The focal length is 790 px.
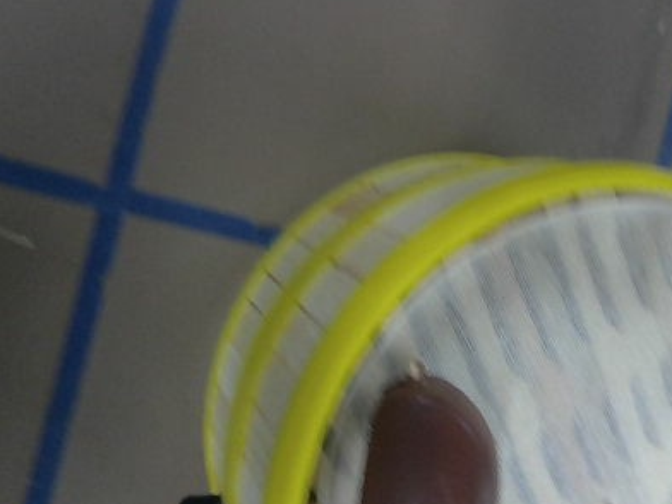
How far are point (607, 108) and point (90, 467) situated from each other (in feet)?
0.916

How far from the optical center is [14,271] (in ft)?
1.025

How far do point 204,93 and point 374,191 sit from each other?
0.260ft

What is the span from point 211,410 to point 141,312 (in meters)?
0.049

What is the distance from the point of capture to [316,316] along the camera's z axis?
24.8 cm

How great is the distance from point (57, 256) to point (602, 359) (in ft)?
0.692

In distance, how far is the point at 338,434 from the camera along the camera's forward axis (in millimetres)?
256

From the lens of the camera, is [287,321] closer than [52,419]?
Yes

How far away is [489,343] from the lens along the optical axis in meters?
0.274

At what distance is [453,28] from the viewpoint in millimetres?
345

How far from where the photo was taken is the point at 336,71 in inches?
13.15

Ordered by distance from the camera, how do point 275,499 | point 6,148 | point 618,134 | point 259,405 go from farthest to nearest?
1. point 618,134
2. point 6,148
3. point 259,405
4. point 275,499

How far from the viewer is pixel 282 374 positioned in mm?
249

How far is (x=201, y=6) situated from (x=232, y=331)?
13.0 centimetres

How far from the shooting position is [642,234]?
0.281 metres

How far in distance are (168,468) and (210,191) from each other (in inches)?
4.60

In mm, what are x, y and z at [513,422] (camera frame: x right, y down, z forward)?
(63, 61, 281)

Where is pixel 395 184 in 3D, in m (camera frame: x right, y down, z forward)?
(0.024, -0.027, 0.315)

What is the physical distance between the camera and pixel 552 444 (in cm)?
28.6

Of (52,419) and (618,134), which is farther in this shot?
(618,134)

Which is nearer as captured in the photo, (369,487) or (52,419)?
(369,487)

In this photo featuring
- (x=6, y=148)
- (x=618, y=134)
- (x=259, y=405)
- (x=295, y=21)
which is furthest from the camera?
(x=618, y=134)

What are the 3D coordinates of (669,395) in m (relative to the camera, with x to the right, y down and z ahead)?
(0.127, 0.055, 0.296)
